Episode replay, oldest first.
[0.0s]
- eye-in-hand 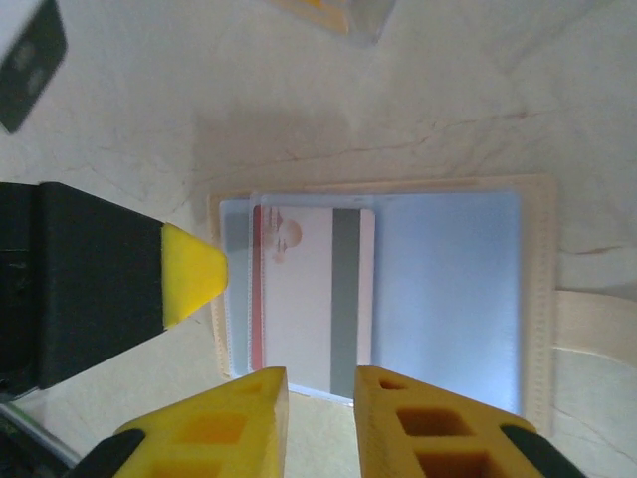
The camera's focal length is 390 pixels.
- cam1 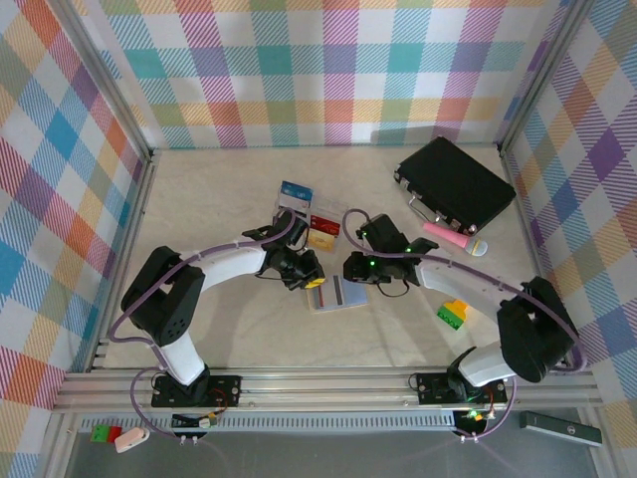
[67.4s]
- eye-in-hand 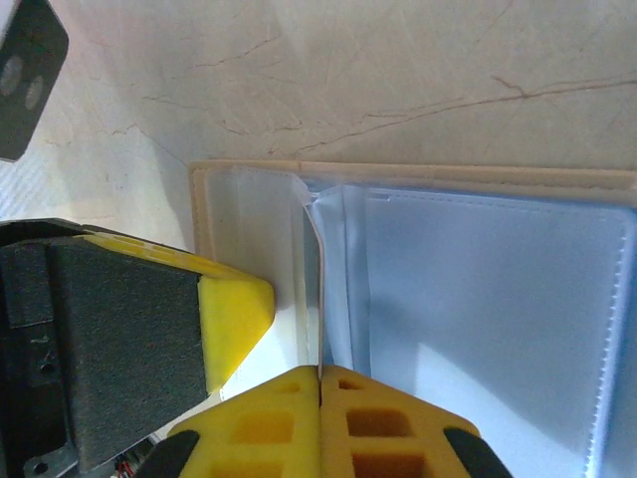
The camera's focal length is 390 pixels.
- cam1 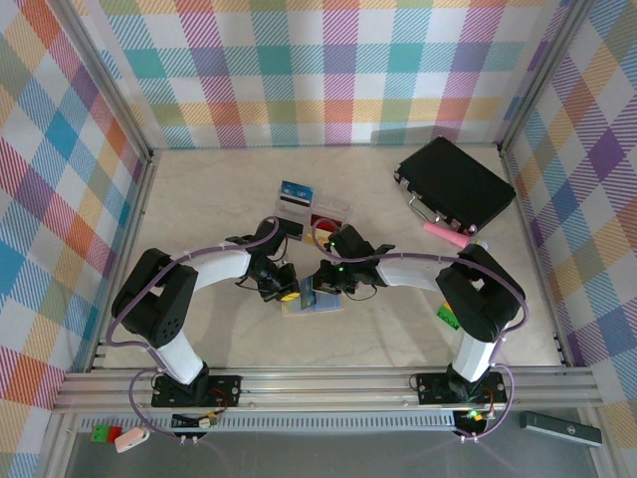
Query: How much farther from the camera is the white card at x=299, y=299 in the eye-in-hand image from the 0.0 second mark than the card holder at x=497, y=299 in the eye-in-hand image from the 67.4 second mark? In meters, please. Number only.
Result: 0.094
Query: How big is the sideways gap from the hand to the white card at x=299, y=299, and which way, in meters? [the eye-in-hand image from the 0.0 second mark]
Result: left: 0.009
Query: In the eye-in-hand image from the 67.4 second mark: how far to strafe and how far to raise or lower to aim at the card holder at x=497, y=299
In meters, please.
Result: right: 0.040; up: 0.022
